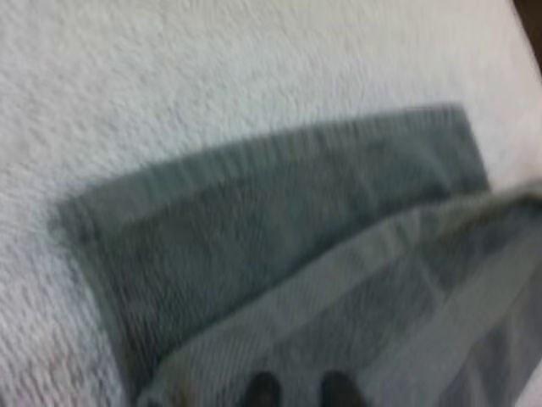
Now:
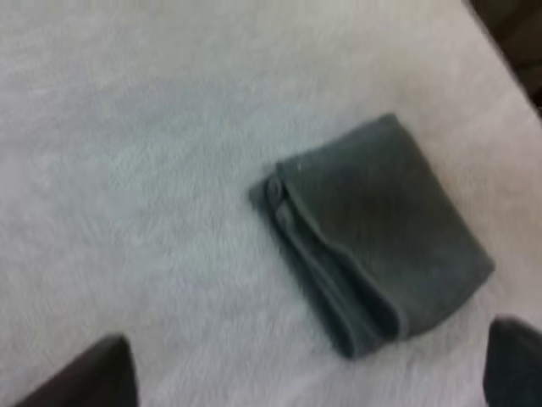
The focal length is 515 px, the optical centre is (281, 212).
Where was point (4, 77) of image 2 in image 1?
out of view
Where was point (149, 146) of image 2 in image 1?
[272, 27]
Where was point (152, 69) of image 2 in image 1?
out of view
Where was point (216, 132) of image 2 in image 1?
[334, 30]
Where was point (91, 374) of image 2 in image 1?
on the gripper
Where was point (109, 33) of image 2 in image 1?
out of view
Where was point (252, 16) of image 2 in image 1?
out of view
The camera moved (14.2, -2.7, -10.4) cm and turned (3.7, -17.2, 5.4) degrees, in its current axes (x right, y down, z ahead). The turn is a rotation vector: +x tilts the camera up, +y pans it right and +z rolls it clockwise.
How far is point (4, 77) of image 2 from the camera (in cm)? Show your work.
Match in image 1: out of view, so can't triangulate
Estimated depth ≈ 30.5 cm
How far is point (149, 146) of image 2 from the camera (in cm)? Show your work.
Match in image 1: (272, 27)
Lens distortion: small
Without the rotation = (272, 27) rotated by (-3.7, 17.2, -5.4) degrees = (412, 52)
Parallax in x = 412 − 149 = 263 px
Pixels from centre = 412 − 281 = 131 px
Depth = (focal length × move right − pixels from centre × move ahead) ÷ parallax = (515 × 14.2 − 131 × (-10.4)) ÷ 263 = (7313 − (-1362.4)) ÷ 263 = 8675.4 ÷ 263 = 33.0 cm
